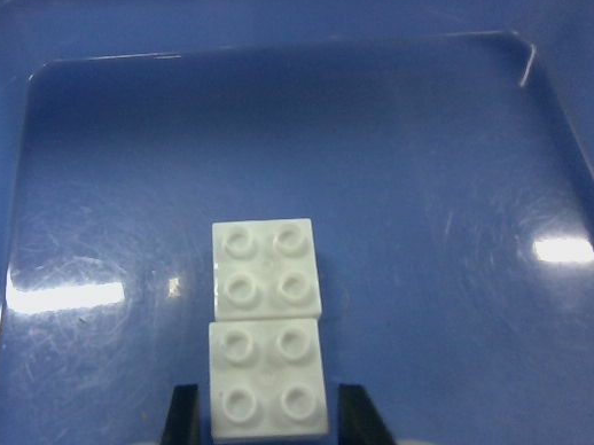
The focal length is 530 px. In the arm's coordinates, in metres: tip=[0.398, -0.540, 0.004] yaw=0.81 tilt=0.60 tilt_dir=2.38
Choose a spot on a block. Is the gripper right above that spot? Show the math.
Block: pixel (266, 276)
Where the gripper would land: (269, 420)
Error right in the picture ≈ 0.000 m
Error up in the picture ≈ 0.039 m
Picture right, in the arm's axes = (cos(yaw), sin(yaw)) = (cos(0.81), sin(0.81)) = (0.689, 0.724)
Picture up, in the arm's axes = (-sin(yaw), cos(yaw)) = (-0.724, 0.689)
Move = error right × picture right + error up × picture up = 0.000 × (0.689, 0.724) + 0.039 × (-0.724, 0.689) = (-0.028, 0.027) m
Goal = tip + move = (0.398, -0.540) + (-0.028, 0.027) = (0.370, -0.513) m
Length of the move = √((-0.028)² + 0.027²) = 0.039 m
Lined up (within 0.02 m)? 0.039 ≥ 0.02, so no
